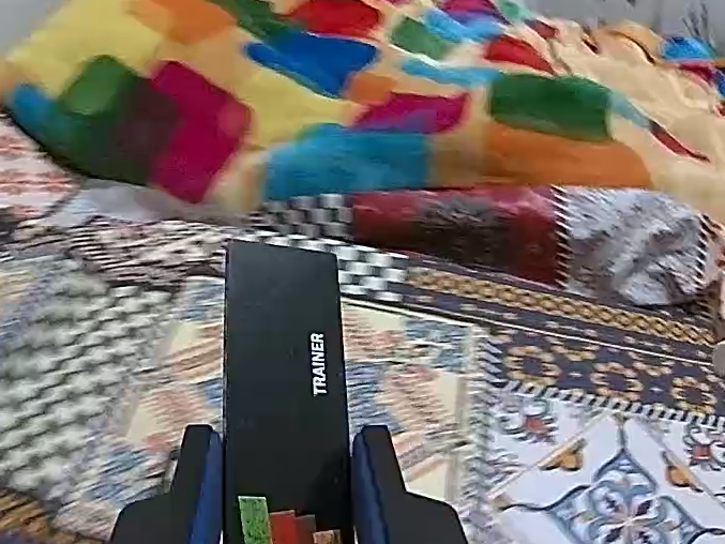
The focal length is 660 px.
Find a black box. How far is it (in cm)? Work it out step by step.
Pixel: (287, 387)
Endpoints: (223, 424), (349, 424)
Span in the image = 349 − 223 = 126 px
Actual span ≈ 2.4 cm
Depth = focal length × actual span ÷ span in the image = 660 × 2.4 ÷ 126 = 12.6 cm
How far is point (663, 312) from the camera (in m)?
0.574
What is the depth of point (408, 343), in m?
0.493
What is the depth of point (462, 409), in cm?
44.5
